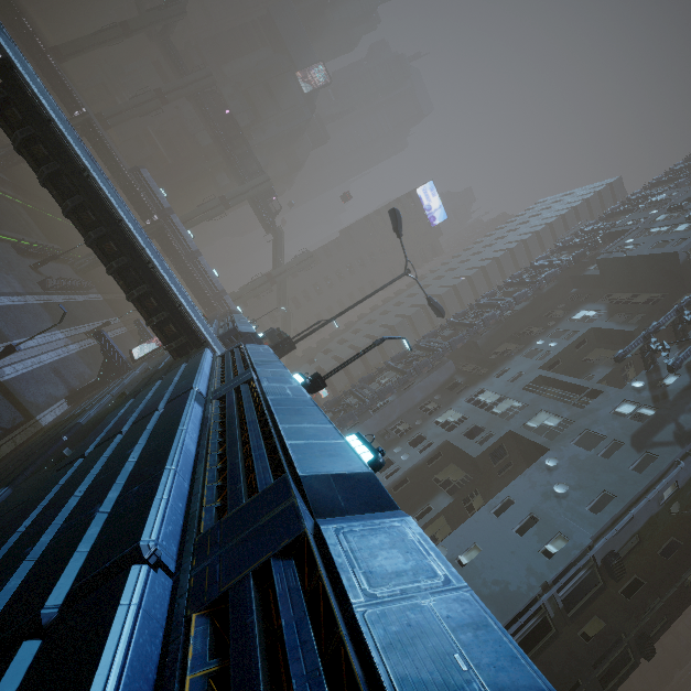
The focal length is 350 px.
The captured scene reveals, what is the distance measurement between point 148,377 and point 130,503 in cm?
1354

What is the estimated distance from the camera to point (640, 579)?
58.1ft

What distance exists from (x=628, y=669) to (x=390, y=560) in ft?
80.0

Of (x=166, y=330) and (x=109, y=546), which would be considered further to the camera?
(x=166, y=330)

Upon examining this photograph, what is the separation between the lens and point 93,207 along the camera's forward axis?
47.5 ft

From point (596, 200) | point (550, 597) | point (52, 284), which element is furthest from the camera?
point (596, 200)

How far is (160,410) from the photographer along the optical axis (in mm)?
8756

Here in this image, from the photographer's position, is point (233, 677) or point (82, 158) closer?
point (233, 677)

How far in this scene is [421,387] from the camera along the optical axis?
30458 millimetres

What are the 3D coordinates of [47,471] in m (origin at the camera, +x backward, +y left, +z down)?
(-9.81, 8.24, 3.49)

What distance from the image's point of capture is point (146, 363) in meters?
27.3

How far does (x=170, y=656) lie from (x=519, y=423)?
23.6m

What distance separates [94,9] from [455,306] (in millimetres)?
89541

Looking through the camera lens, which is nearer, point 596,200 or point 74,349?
point 74,349

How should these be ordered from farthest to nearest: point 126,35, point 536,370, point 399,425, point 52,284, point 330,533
point 126,35
point 52,284
point 399,425
point 536,370
point 330,533

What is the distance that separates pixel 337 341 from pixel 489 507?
43401 mm

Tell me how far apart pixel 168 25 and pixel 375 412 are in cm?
6276

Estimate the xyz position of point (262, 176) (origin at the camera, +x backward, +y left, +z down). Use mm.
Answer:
(-58284, 13590, -27785)

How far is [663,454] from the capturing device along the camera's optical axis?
16286 millimetres

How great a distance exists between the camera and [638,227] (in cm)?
3216

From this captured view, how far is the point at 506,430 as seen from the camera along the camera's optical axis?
74.0ft

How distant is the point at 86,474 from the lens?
6572 millimetres

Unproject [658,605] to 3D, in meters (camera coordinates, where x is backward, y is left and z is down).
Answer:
(-16.60, -14.84, 12.32)
